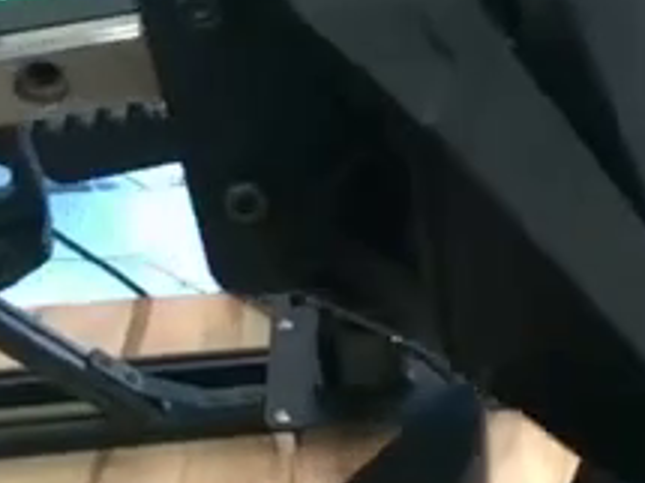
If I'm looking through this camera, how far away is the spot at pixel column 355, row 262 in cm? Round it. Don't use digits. eleven centimetres
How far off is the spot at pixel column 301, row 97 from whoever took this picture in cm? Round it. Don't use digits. eleven centimetres
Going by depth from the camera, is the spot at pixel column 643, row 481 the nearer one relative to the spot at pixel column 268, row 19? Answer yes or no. yes
